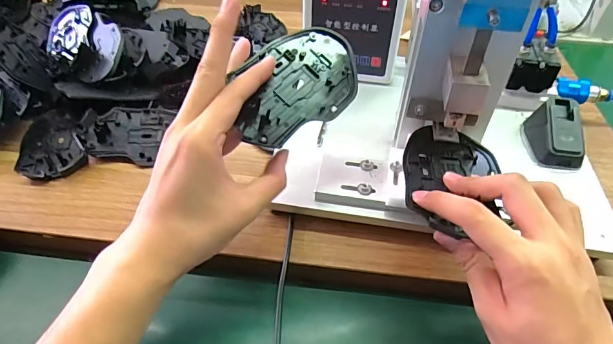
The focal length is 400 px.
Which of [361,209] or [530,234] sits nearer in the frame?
[530,234]

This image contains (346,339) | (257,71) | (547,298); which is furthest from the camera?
(346,339)

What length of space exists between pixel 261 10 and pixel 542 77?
17.71 inches

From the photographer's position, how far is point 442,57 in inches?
11.75

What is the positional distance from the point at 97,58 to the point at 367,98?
0.317m

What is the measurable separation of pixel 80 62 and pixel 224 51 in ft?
0.960

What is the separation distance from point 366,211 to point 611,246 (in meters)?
0.195

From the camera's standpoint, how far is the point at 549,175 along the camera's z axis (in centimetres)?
37.3

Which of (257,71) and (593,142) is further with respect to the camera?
(593,142)

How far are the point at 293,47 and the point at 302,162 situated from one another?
110 mm

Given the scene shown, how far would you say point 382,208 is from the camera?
1.101 ft

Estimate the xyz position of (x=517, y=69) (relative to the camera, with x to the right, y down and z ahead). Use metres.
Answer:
(0.223, -0.108, 0.424)

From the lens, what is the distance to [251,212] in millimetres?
271

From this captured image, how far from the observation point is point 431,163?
317mm

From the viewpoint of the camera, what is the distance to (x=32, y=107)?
1.422ft

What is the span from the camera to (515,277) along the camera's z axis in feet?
0.757

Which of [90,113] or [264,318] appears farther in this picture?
[90,113]

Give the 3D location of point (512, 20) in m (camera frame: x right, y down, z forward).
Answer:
(0.125, -0.093, 0.244)

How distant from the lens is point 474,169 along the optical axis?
313mm

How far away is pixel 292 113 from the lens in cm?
29.6

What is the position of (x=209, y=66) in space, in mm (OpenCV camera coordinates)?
(-63, -69, 259)

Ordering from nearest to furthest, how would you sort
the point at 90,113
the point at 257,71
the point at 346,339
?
the point at 257,71, the point at 346,339, the point at 90,113

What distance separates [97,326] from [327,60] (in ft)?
0.779
